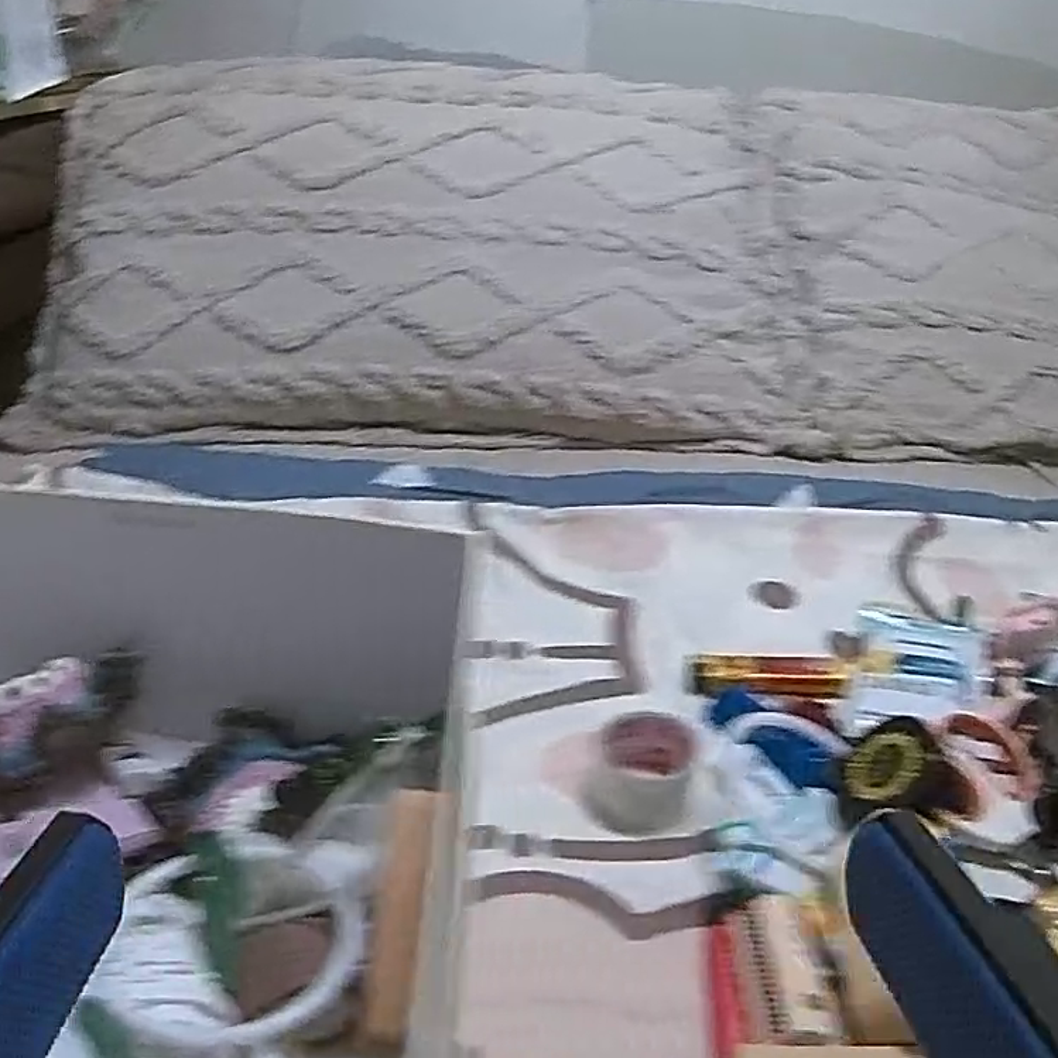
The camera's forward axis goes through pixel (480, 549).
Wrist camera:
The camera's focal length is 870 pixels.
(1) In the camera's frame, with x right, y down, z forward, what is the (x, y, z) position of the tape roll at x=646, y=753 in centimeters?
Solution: (6.9, 7.2, 34.6)
